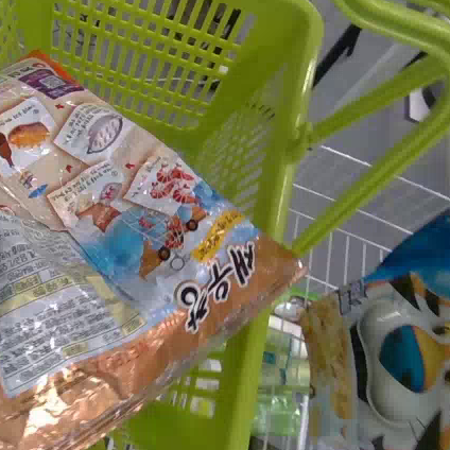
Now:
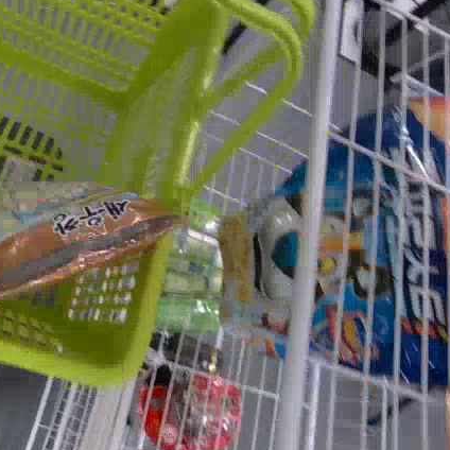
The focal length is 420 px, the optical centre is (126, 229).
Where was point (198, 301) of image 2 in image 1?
[274, 398]
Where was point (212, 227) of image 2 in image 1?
[289, 310]
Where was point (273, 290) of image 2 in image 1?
[387, 406]
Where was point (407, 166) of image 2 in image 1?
out of view
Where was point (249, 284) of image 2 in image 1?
[351, 390]
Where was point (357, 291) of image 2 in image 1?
out of view
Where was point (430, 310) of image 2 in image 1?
out of view
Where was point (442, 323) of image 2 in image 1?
out of view
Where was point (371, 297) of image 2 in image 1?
out of view
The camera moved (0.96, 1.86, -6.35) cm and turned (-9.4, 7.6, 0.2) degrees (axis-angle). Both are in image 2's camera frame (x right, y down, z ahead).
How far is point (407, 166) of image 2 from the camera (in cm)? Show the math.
Same point in image 1: out of view, so can't triangulate
Estimated depth ~ 39.0 cm
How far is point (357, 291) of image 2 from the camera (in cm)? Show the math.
Same point in image 1: out of view, so can't triangulate
Estimated depth ~ 38.7 cm
